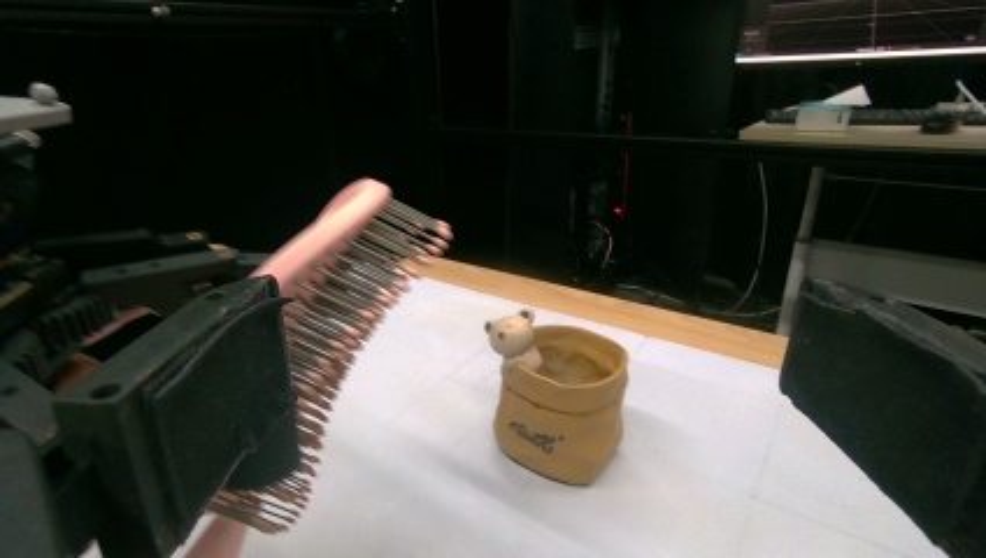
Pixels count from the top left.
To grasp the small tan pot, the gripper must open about 3 inches.
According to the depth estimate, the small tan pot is 12 inches from the camera.
